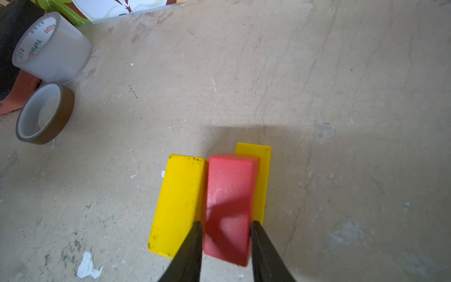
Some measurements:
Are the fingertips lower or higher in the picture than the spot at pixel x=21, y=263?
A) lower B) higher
B

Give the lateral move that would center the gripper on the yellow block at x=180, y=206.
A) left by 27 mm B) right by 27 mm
A

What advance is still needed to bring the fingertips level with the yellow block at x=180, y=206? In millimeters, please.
10 mm

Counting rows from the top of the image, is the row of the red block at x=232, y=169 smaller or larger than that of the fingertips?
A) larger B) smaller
B

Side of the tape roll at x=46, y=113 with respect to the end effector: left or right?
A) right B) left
B

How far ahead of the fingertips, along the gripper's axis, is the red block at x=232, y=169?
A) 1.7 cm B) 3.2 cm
A

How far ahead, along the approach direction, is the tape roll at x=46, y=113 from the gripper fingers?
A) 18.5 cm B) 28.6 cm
A

